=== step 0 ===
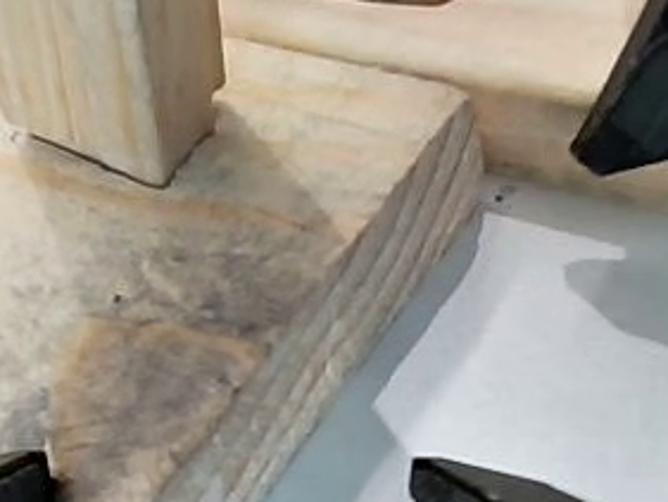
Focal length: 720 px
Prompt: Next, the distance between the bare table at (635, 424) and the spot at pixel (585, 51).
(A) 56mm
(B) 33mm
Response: (A)

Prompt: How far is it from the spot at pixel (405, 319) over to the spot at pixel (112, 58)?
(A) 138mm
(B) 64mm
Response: (B)

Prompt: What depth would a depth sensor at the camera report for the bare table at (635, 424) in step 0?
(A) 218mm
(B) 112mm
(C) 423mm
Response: (B)

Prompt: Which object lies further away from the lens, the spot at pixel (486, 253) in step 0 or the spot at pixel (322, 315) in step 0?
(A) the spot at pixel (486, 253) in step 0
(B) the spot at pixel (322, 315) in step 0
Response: (A)

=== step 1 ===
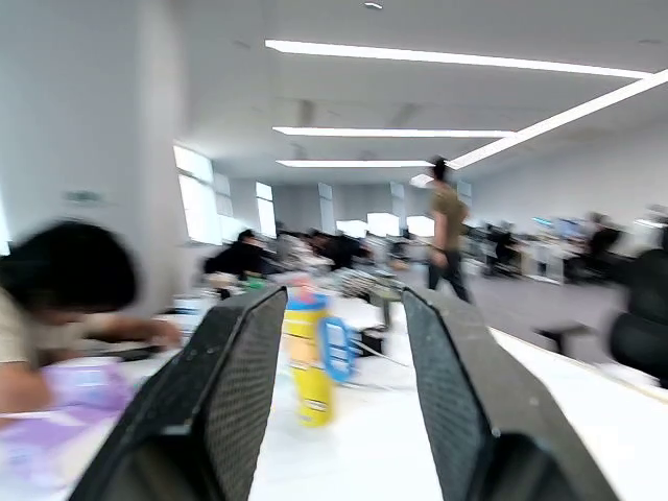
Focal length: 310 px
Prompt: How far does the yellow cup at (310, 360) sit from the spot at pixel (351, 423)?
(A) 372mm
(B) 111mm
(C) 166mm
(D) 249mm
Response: (B)

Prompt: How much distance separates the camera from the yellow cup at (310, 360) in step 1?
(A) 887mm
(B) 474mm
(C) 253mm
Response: (B)

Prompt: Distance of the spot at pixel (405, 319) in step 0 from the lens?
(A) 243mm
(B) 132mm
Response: (B)

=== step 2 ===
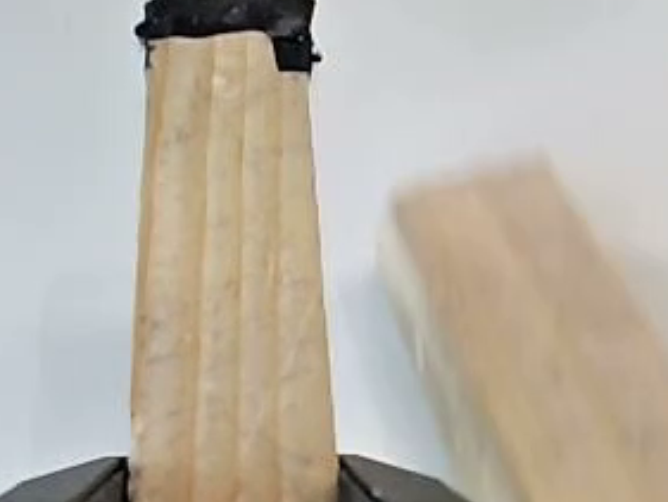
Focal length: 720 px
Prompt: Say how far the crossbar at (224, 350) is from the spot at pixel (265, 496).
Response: 22mm

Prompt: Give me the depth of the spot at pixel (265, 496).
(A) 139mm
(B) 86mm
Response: (B)

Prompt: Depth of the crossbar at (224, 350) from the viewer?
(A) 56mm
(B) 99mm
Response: (B)

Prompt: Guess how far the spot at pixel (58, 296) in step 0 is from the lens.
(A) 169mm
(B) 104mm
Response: (B)

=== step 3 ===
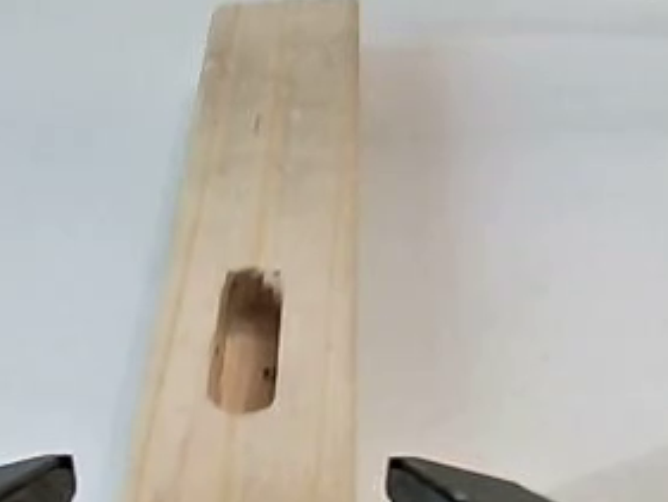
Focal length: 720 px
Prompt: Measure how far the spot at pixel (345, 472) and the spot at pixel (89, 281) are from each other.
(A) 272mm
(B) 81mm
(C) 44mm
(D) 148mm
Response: (B)

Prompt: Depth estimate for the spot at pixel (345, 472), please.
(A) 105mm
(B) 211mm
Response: (A)

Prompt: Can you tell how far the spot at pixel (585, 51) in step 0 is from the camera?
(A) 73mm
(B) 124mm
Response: (B)

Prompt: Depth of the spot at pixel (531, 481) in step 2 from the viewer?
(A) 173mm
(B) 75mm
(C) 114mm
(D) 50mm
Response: (C)

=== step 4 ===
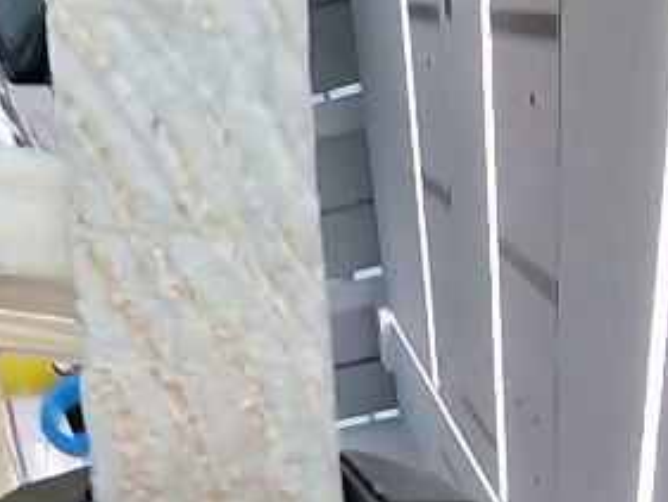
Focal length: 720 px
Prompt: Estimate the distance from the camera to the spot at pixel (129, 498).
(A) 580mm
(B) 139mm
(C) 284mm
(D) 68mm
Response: (D)

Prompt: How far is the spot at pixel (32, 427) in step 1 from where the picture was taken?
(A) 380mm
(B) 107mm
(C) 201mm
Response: (A)

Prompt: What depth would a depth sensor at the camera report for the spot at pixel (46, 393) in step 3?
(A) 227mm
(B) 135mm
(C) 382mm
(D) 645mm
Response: (B)

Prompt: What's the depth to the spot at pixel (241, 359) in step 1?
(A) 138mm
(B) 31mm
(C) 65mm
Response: (C)

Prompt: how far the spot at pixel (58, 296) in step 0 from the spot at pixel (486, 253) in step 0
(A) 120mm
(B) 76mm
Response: (B)

